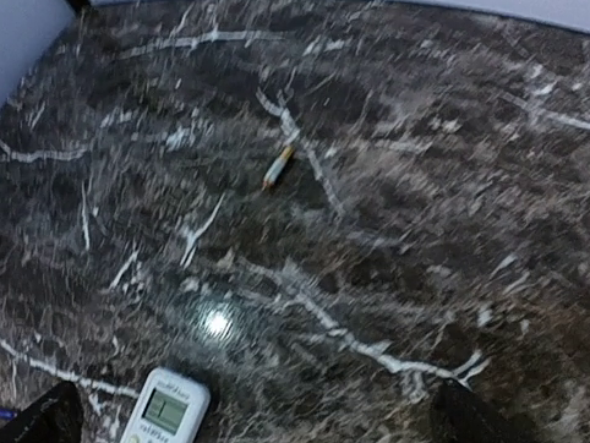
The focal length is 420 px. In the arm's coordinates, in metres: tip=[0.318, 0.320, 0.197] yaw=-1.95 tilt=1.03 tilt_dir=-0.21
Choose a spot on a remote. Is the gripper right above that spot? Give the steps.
Remote: pixel (173, 403)
Going straight down, the gripper lands at: (334, 422)
Offset right in the picture ≈ -0.108 m
Offset up in the picture ≈ 0.014 m
Picture right, in the arm's axes = (cos(yaw), sin(yaw)) = (cos(-1.95), sin(-1.95)) = (-0.370, -0.929)
Picture up, in the arm's axes = (-sin(yaw), cos(yaw)) = (0.929, -0.370)
Move = offset right · picture right + offset up · picture up = -0.108 · (-0.370, -0.929) + 0.014 · (0.929, -0.370) = (0.053, 0.095) m
New position = tip + move = (0.318, 0.320) + (0.053, 0.095) = (0.371, 0.415) m
Distance to move = √(0.053² + 0.095²) = 0.109 m
Lined up (within 0.02 m)? 0.109 ≥ 0.02, so no
